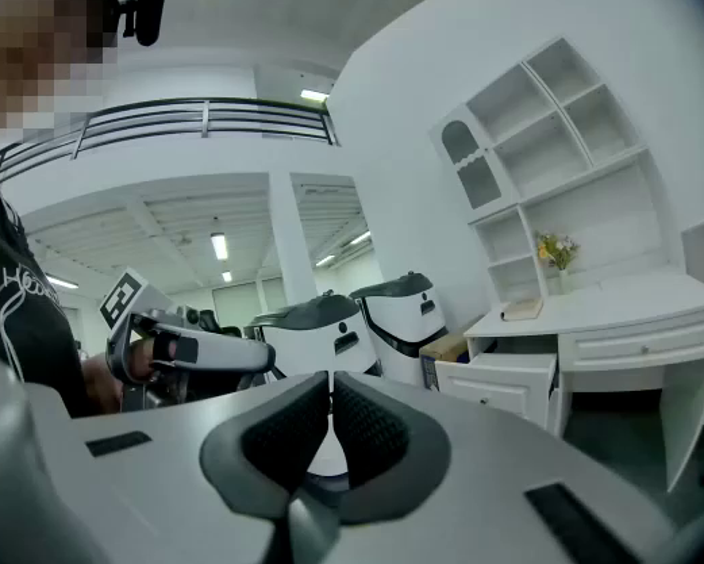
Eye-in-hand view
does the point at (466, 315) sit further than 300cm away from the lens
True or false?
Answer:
false
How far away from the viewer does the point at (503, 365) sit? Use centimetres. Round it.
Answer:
77cm
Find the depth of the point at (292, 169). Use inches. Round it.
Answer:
77in
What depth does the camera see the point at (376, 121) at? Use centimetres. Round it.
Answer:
185cm
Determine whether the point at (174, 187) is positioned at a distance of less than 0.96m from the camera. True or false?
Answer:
false
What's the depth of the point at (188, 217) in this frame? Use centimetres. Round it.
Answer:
231cm
